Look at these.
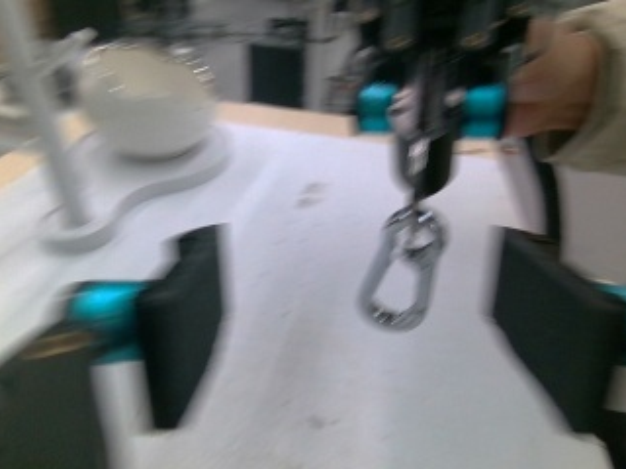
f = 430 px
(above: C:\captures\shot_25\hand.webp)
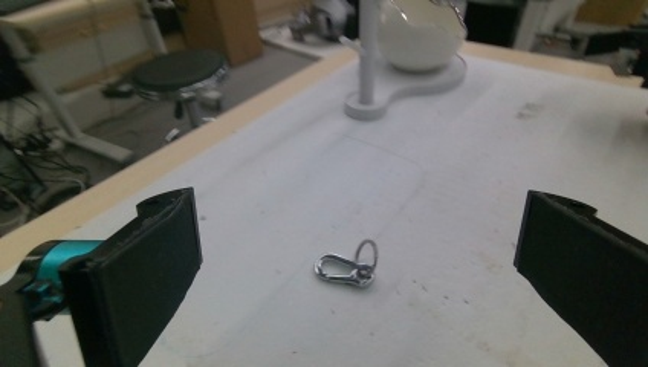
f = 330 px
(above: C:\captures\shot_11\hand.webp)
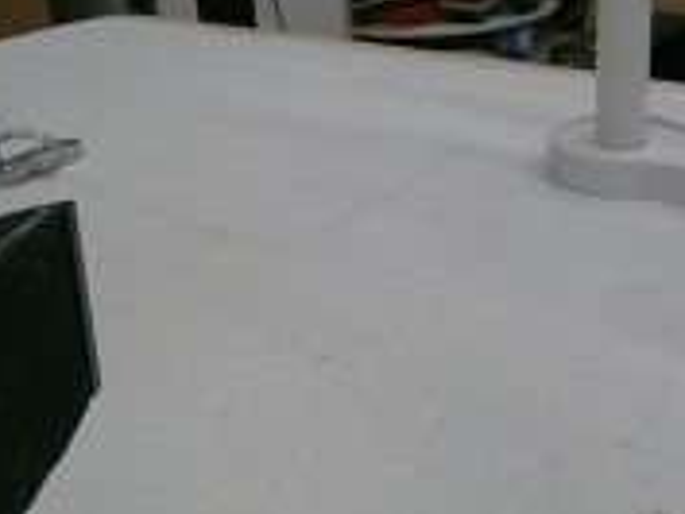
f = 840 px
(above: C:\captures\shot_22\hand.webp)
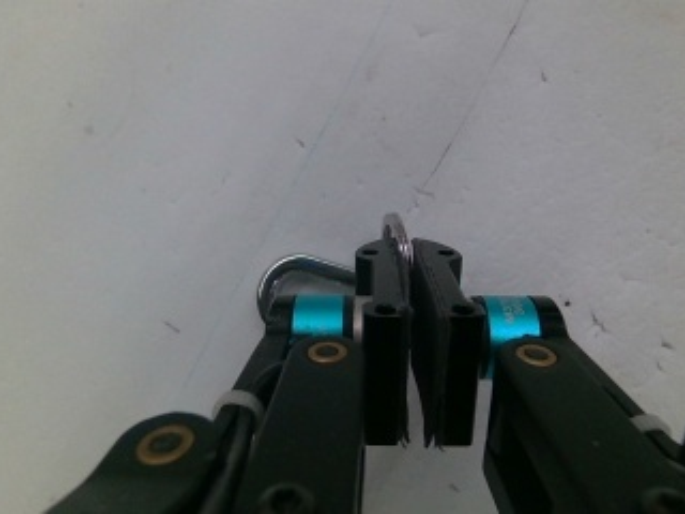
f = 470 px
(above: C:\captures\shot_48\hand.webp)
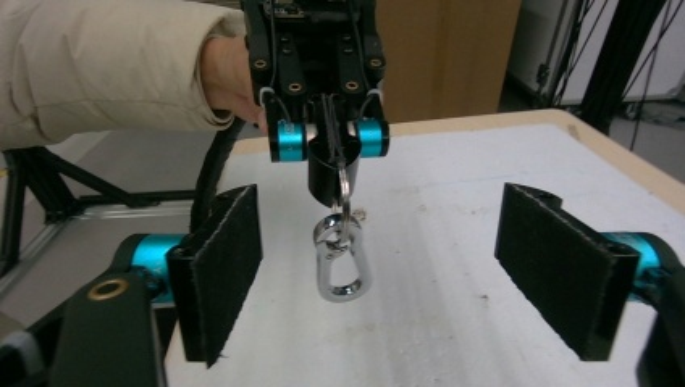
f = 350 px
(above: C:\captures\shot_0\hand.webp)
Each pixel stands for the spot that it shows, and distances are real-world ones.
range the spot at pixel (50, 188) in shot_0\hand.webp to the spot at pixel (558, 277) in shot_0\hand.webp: 67 inches.
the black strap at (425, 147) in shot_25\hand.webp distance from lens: 5 inches.
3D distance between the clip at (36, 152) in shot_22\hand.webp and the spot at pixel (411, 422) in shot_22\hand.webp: 11 inches.
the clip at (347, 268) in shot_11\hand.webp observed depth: 11 inches.
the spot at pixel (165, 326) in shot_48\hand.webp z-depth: 5 inches.
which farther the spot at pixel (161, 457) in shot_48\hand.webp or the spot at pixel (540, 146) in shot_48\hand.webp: The spot at pixel (540, 146) in shot_48\hand.webp.
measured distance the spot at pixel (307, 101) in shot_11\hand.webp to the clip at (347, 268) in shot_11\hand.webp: 11 inches.
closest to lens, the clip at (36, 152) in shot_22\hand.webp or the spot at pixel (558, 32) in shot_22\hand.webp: The clip at (36, 152) in shot_22\hand.webp.
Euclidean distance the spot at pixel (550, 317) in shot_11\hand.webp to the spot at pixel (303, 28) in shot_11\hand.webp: 95 inches.
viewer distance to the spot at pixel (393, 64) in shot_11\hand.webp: 20 inches.
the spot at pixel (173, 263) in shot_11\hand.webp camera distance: 3 inches.
